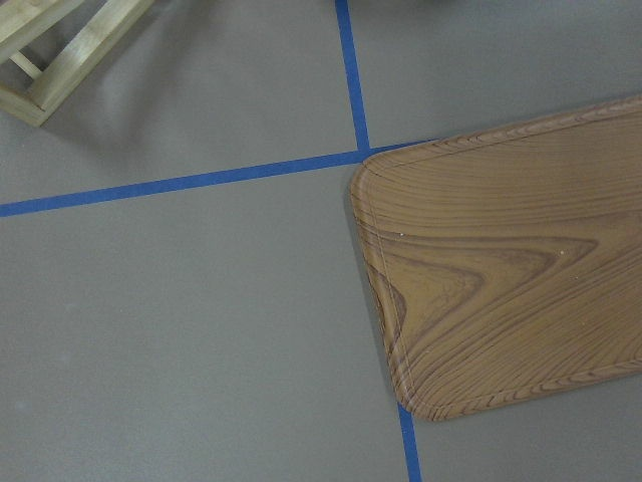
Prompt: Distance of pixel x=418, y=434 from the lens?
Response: About 0.374 metres.

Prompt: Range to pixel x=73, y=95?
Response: About 0.374 metres.

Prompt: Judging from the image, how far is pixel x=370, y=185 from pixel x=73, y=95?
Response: About 0.249 metres.

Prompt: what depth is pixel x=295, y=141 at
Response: About 0.378 metres.

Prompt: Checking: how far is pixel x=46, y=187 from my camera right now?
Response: About 0.372 metres.

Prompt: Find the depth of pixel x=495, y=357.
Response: About 0.366 metres.

